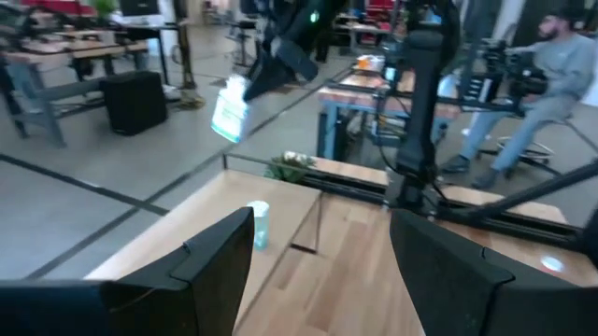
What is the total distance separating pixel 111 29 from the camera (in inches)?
118.91

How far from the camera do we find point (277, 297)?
0.51 m

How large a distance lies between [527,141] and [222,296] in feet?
9.28

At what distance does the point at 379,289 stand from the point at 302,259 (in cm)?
15.1

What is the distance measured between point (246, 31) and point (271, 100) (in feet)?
6.18

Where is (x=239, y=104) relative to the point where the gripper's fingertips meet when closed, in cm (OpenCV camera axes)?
(-9.7, -11.4, 32.3)

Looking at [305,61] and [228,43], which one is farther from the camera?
[228,43]

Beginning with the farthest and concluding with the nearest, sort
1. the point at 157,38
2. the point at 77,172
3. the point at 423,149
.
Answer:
the point at 157,38, the point at 77,172, the point at 423,149

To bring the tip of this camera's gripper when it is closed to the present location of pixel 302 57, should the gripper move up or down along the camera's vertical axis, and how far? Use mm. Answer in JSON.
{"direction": "up", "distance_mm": 165}

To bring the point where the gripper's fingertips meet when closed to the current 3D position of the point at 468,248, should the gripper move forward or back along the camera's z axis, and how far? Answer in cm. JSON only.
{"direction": "back", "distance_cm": 3.5}

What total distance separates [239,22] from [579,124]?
5.09 metres

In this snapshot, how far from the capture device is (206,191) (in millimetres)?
515

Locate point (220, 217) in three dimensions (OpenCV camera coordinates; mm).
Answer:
(-122, 70, 458)

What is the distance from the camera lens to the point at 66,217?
1.87 m

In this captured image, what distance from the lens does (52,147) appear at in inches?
105.71

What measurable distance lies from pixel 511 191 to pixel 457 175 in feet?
1.30

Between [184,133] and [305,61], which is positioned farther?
[184,133]

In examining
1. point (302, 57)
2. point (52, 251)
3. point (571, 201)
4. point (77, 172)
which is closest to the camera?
point (302, 57)

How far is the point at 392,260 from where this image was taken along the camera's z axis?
1.928ft

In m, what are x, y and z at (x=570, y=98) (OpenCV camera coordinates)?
(1.943, -0.520, 2.156)

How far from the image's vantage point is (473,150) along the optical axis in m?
2.47

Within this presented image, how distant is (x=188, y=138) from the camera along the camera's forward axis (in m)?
2.96

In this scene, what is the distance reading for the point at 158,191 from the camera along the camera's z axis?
2.15m

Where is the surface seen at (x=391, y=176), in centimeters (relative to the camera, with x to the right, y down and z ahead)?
(24.9, 1.7, 82.5)

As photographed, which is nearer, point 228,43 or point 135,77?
point 135,77

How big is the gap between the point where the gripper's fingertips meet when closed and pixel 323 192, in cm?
68.7

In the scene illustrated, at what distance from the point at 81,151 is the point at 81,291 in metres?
3.22
